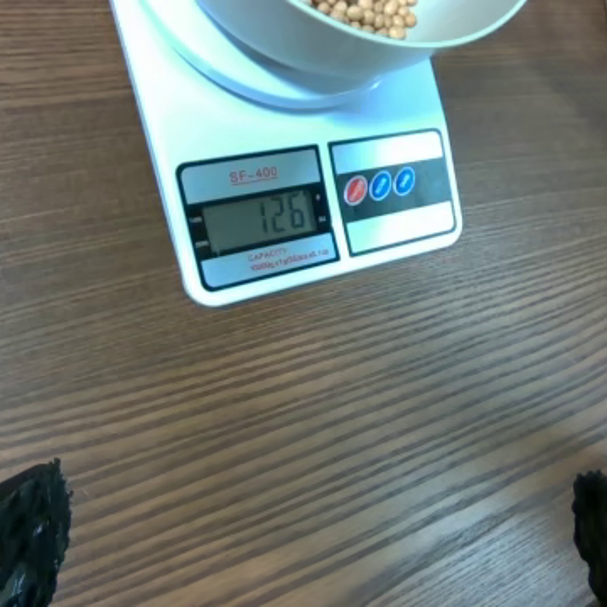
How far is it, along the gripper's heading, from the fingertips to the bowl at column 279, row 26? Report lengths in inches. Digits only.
5.4
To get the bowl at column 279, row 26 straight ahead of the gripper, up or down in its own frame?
up
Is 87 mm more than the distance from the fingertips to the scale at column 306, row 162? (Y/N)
N
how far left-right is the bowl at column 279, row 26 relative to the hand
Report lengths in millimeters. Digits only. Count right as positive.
-19
